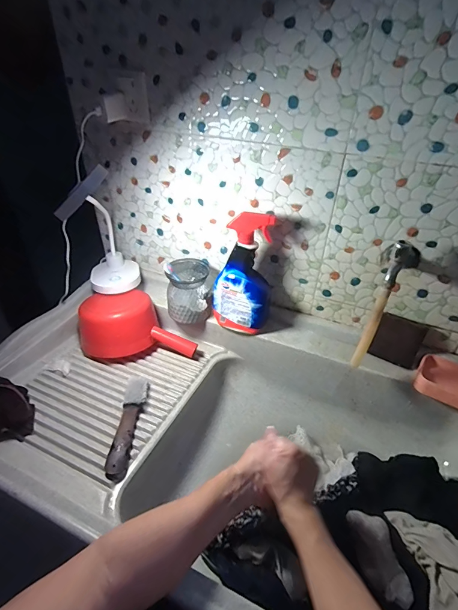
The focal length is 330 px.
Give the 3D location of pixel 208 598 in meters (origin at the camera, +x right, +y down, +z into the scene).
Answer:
(-0.024, 0.345, 0.393)

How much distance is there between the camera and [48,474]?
1.749 feet

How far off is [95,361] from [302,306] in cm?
49.1

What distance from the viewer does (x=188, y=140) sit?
2.200ft

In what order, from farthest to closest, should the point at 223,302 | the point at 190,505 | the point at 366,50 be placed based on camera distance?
1. the point at 223,302
2. the point at 366,50
3. the point at 190,505

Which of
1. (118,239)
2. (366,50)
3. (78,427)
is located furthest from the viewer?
(118,239)

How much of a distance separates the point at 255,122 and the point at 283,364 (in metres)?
0.51

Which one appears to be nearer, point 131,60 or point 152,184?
point 131,60

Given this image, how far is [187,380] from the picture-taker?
73.5 centimetres

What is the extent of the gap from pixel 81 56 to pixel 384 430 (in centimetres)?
99.2

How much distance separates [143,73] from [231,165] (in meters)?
0.23

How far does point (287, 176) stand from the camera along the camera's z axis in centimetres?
62.7

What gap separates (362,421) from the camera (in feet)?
2.49

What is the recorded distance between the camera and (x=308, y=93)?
0.54 metres

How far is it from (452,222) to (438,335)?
0.24 meters

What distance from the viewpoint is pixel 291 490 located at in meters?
0.46

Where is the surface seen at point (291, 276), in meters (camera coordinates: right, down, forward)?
(0.139, -0.064, 0.749)

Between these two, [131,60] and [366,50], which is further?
[131,60]

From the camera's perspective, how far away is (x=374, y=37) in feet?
1.54

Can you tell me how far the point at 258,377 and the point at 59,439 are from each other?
44.6cm

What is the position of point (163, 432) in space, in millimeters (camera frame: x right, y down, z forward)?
(-122, 239, 627)

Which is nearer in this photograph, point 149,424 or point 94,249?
point 149,424

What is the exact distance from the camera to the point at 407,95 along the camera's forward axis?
1.614 ft
